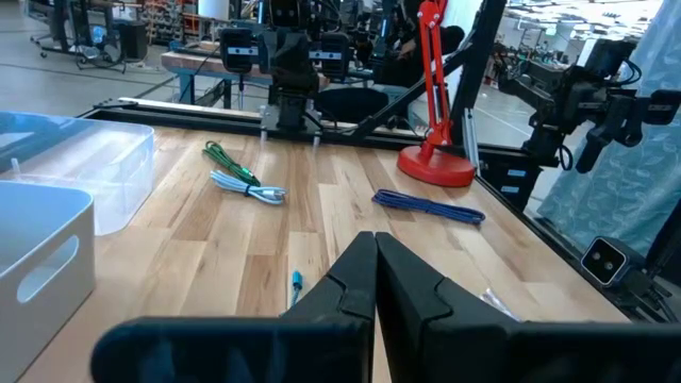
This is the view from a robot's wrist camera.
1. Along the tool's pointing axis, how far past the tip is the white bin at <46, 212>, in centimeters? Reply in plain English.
Ignoring sideways offset, the white bin at <46, 212> is ahead of the fingertips along the approach axis by 15.9 cm.
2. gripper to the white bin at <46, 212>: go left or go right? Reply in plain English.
To grasp the white bin at <46, 212>, the jaws have to slide left.
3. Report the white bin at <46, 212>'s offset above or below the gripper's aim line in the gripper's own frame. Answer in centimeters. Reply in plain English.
The up/down offset of the white bin at <46, 212> from the tool axis, in the gripper's frame, is 5.3 cm down.
